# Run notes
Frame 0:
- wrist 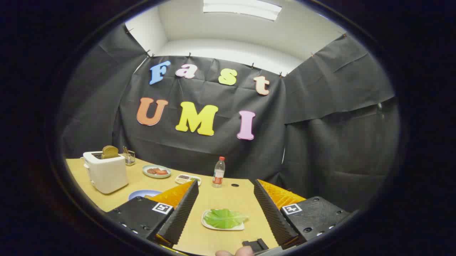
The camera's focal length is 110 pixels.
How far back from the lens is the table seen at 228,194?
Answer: 0.553 meters
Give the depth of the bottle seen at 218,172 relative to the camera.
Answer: 0.638 meters
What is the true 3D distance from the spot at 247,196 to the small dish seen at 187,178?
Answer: 0.406 meters
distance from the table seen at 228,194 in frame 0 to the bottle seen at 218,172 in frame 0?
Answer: 0.161 meters
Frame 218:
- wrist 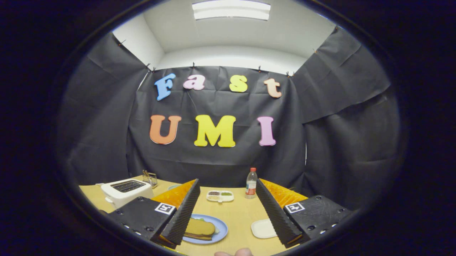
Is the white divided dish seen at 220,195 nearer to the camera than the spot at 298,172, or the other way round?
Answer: the white divided dish seen at 220,195
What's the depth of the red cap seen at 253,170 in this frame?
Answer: 0.608 meters
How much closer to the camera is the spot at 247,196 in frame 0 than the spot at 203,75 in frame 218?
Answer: 0.580 meters
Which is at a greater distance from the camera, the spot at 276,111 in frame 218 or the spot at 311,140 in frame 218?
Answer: the spot at 276,111 in frame 218
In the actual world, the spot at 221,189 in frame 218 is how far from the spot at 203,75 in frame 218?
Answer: 1.261 meters
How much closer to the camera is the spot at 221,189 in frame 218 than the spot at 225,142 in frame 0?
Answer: 0.317 meters
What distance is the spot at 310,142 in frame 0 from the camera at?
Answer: 0.710 meters
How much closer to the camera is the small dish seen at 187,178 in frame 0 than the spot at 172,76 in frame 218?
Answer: 0.391 meters
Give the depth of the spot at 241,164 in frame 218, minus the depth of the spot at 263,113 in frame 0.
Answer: -0.146 meters
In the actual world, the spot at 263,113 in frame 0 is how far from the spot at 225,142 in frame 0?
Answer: 0.501 meters
